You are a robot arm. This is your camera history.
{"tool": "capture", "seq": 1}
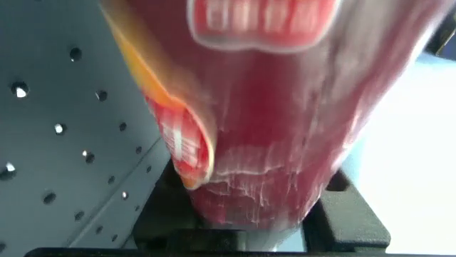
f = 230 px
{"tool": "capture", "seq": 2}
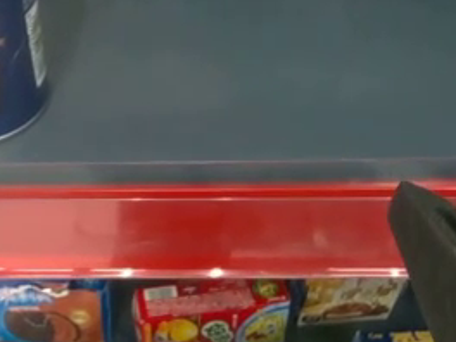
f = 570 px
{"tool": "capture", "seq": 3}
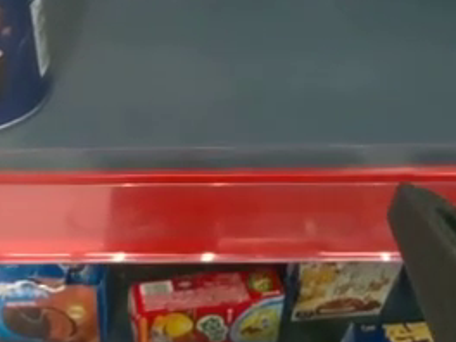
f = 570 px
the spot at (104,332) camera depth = 572 millimetres
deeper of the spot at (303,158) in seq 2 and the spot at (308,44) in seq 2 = the spot at (308,44) in seq 2
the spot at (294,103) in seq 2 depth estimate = 247 millimetres
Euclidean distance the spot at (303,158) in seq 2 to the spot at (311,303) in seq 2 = 413 millimetres
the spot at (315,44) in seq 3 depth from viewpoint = 284 millimetres
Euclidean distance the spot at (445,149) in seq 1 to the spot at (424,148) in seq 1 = 20 millimetres
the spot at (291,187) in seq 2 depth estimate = 218 millimetres
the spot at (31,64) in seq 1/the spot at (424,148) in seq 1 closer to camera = the spot at (31,64) in seq 1
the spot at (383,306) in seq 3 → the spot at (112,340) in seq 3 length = 303 millimetres
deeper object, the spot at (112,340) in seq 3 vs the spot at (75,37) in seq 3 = the spot at (112,340) in seq 3
